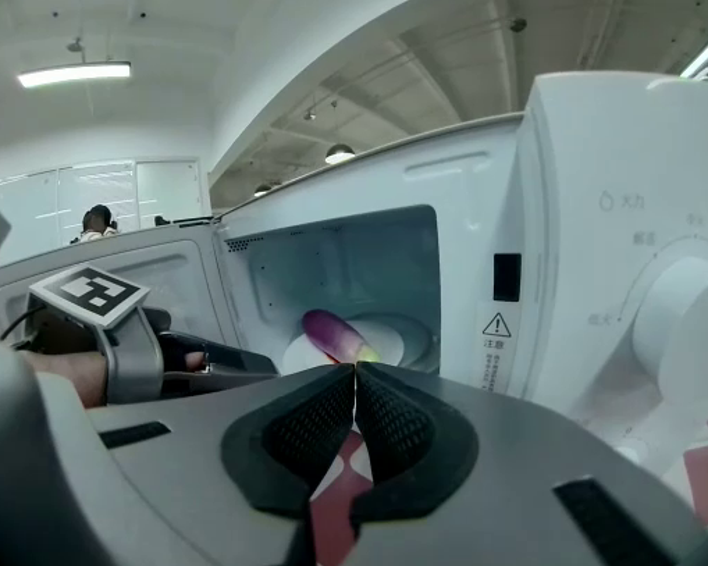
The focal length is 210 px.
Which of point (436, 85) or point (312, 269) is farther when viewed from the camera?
point (436, 85)

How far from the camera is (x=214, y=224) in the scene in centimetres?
26.1

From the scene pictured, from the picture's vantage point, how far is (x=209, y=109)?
7.169ft

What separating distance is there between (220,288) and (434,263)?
1.126 feet

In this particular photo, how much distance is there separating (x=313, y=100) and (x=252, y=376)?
4.161m

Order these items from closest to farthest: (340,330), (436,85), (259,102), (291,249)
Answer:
(340,330)
(291,249)
(259,102)
(436,85)

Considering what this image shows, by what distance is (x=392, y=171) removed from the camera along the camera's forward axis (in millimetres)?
103

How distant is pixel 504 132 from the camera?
65 millimetres

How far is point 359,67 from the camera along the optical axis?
2239 millimetres

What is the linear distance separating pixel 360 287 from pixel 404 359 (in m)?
0.239

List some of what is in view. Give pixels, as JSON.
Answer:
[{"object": "white microwave", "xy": [639, 239]}, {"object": "white turntable plate", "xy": [395, 341]}]

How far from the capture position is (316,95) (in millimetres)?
2671

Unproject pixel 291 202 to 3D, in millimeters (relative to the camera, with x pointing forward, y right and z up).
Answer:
(157, -51, 64)

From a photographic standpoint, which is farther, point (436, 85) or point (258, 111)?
point (436, 85)

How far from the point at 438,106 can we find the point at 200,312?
5.355 metres

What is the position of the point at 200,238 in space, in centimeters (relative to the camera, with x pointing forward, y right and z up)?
(24.9, -21.1, 5.7)

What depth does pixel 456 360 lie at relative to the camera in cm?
11.3

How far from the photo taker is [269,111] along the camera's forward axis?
61.09 inches
